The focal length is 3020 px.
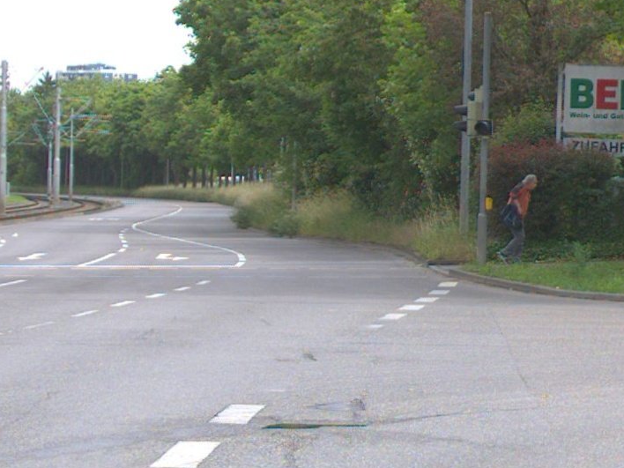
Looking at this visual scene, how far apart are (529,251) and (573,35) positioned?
8681 millimetres

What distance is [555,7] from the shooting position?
59.2 meters

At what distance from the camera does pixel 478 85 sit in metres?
59.7

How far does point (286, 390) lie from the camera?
2193cm

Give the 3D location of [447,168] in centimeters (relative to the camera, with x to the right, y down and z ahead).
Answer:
(312, -149, 6950)

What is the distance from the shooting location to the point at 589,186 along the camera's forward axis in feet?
175

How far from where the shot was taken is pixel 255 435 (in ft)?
58.3

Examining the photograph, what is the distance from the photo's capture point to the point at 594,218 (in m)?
53.6

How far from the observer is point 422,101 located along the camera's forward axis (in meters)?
62.9

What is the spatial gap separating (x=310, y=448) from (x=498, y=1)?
4096 centimetres

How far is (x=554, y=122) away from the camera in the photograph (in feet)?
182

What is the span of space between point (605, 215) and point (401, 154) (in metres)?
21.8

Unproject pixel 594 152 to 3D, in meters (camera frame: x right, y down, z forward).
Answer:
(5.04, -1.46, 53.81)

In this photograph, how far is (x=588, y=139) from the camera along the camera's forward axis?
5492cm

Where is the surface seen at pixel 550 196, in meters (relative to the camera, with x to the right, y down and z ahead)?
(4.10, -0.65, 51.85)

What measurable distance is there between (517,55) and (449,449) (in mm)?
34350
